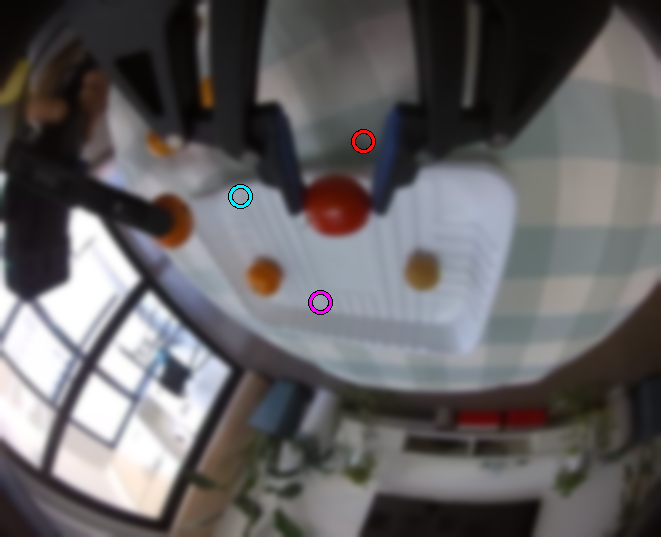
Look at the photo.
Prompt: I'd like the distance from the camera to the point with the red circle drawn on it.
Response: Approx. 163 mm

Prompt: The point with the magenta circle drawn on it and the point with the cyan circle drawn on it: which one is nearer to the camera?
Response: The point with the cyan circle drawn on it

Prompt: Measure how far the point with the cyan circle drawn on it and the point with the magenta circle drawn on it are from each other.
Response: Approx. 160 mm

